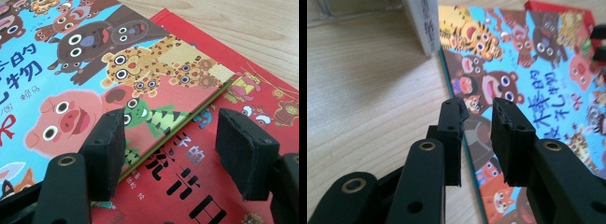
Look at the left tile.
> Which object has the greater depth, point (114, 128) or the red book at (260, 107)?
That's the red book at (260, 107).
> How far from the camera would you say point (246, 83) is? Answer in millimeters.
Estimated at 129 millimeters.
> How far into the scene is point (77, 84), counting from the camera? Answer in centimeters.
That's 14.2 centimeters.
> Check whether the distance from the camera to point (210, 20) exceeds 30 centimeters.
no
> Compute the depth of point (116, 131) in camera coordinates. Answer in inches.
3.1 inches or so.
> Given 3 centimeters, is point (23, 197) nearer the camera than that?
no
